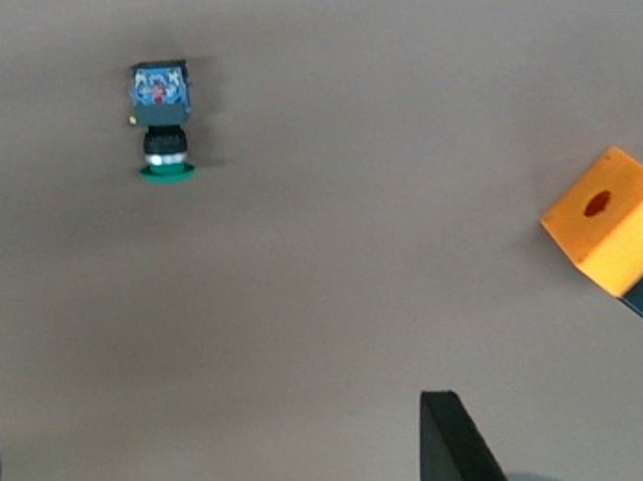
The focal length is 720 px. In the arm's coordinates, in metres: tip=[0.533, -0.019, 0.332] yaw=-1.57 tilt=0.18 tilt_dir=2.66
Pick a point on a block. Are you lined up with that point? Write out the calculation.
Block: pixel (621, 223)
Going straight down, the gripper lands at: (278, 95)
Gap right in the picture ≈ 0.206 m
Gap up in the picture ≈ -0.060 m
Picture right, in the arm's axes = (cos(yaw), sin(yaw)) = (cos(-1.57), sin(-1.57)) = (0.001, -1.000)
Picture up, in the arm's axes = (-sin(yaw), cos(yaw)) = (1.000, 0.001)
Move = gap right · picture right + gap up · picture up = 0.206 · (0.001, -1.000) + (-0.060) · (1.000, 0.001) = (-0.060, -0.206) m
Goal = tip + move = (0.533, -0.019) + (-0.060, -0.206) = (0.473, -0.225) m
Length of the move = √((-0.060)² + (-0.206)²) = 0.215 m
Lined up (within 0.02 m)? 0.215 ≥ 0.02, so no
